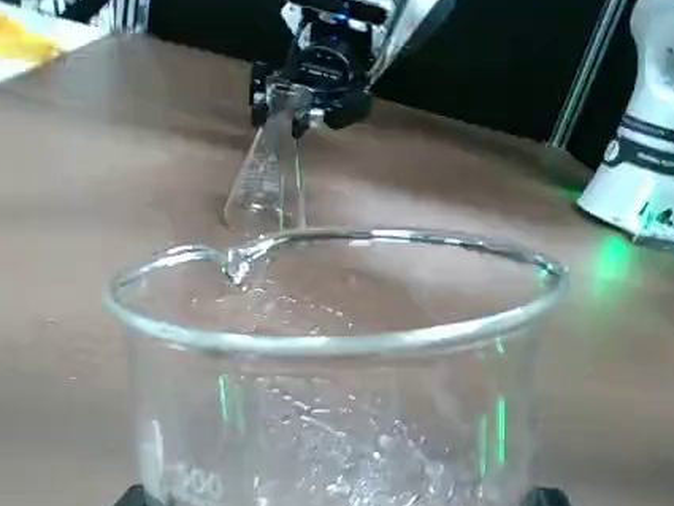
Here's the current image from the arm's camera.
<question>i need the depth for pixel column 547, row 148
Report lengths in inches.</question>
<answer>64.9 in.</answer>
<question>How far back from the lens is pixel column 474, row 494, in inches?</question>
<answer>5.5 in.</answer>
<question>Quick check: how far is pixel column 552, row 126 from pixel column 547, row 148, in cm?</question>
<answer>11.0 cm.</answer>
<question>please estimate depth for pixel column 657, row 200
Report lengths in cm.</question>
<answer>102.7 cm.</answer>
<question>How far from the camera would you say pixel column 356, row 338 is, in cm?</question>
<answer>12.6 cm.</answer>
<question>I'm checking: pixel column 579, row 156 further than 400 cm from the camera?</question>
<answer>No.</answer>
